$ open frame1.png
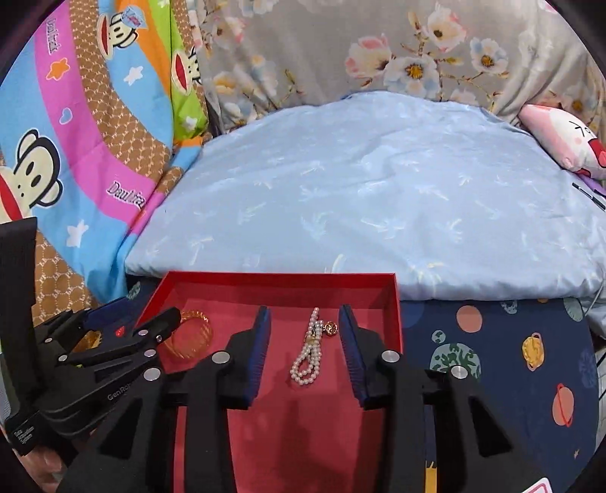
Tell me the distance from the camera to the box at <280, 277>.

about 20.6 centimeters

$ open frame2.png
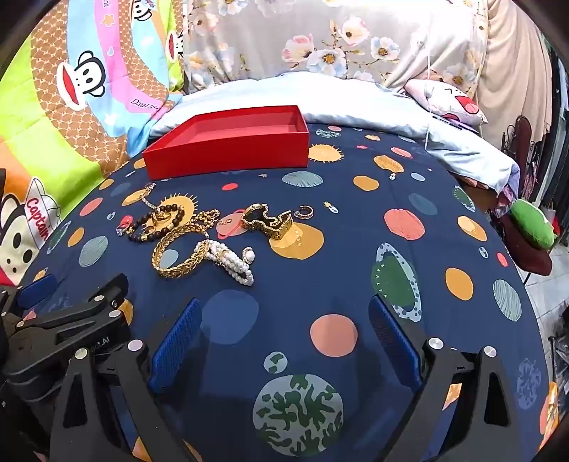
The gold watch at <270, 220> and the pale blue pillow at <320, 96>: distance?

about 66.4 centimeters

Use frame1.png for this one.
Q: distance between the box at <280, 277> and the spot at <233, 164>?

about 37.9 centimeters

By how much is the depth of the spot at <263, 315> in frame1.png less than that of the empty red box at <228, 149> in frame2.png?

15.4 centimeters

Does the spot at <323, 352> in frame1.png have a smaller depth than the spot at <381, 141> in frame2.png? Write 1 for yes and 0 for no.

1

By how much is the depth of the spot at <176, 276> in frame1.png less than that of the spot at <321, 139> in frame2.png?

14.0 centimeters

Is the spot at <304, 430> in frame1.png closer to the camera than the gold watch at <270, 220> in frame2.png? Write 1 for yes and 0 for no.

1

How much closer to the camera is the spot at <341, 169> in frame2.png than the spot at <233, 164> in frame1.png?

19.3 centimeters

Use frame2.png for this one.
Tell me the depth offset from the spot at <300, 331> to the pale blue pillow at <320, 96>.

about 50.8 centimeters

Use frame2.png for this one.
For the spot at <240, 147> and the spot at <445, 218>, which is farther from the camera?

the spot at <240, 147>

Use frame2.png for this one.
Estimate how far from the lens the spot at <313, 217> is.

about 21.3 centimeters

